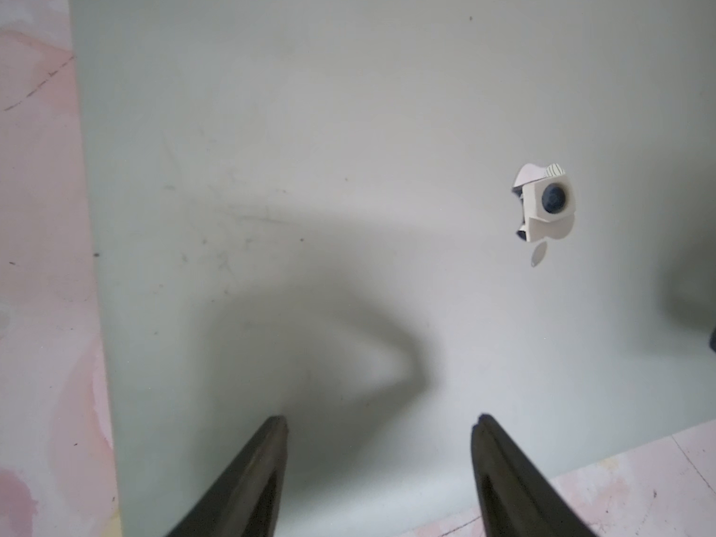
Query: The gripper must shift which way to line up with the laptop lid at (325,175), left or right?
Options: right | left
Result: left
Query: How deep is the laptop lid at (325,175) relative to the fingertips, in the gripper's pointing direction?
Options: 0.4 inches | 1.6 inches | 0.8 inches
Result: 1.6 inches
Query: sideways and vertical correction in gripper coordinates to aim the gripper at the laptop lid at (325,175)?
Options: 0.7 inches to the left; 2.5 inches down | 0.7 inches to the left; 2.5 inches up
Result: 0.7 inches to the left; 2.5 inches up
